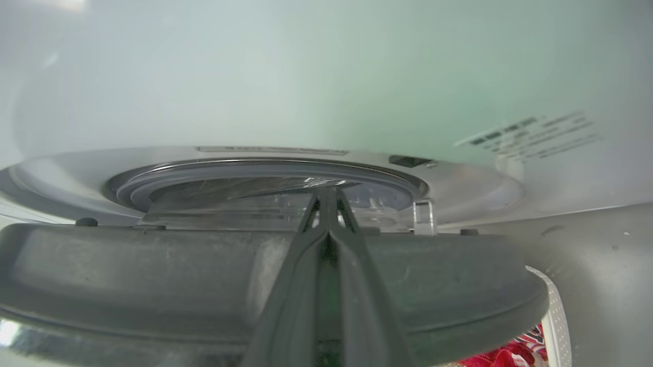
The spot at pixel column 560, row 242 nearer to the lens than the spot at pixel column 529, row 348?
A. Yes B. No
B.
Estimate how far from the lens the spot at pixel column 557, row 231 is.
A. 30.9 centimeters B. 44.3 centimeters
B.
Next, the distance between the spot at pixel column 529, row 348 and the spot at pixel column 557, row 231.
A. 21.0 centimeters B. 11.3 centimeters C. 6.1 centimeters
A.
